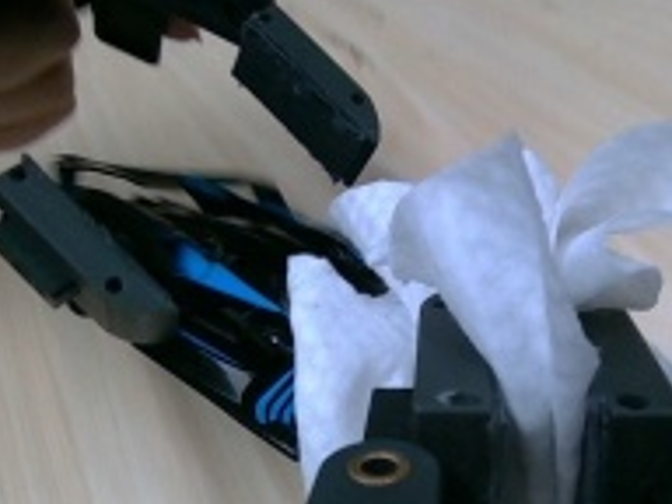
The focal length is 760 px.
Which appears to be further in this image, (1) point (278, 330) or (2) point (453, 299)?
(1) point (278, 330)

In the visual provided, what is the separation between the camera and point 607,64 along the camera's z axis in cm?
28.3

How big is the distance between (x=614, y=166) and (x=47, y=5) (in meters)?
0.158

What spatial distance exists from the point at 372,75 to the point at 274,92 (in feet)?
0.484

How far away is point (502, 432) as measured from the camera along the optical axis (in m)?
0.078

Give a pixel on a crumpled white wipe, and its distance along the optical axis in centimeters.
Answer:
(484, 239), 9.1 centimeters

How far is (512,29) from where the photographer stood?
32.1cm

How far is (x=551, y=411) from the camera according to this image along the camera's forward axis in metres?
0.081

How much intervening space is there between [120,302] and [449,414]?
89 millimetres

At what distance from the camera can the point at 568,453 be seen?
80mm

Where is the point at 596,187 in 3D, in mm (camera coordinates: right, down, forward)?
(36, -9, 101)

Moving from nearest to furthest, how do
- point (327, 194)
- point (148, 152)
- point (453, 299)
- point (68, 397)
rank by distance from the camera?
1. point (453, 299)
2. point (68, 397)
3. point (327, 194)
4. point (148, 152)

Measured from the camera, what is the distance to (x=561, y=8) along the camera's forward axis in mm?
324

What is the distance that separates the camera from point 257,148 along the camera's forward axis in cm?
30.7

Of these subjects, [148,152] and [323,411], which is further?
[148,152]

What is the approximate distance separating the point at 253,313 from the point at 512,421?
94 millimetres

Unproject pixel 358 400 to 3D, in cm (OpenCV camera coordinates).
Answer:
(0.4, 2.2, 11.2)

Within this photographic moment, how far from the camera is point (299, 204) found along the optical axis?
270 mm
